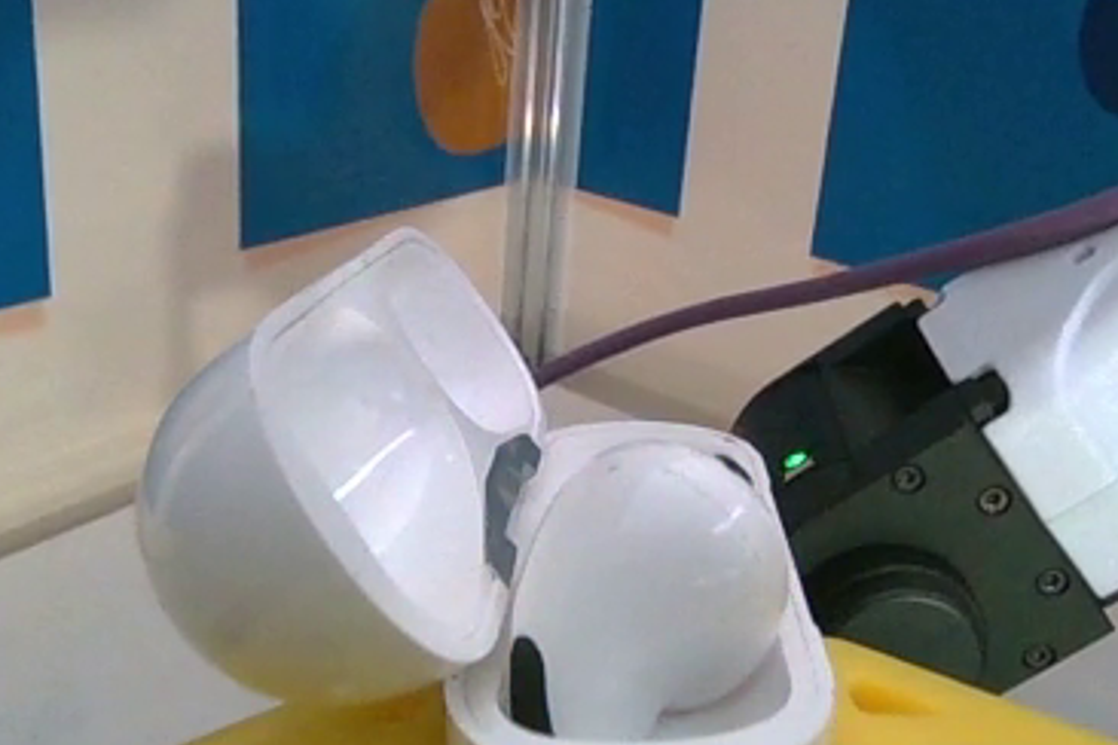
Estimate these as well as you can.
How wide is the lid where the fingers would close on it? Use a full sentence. The span of the lid from edge to edge is 2.1 cm.
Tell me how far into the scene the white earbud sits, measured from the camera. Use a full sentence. From the lens, the white earbud is about 7.2 cm away.
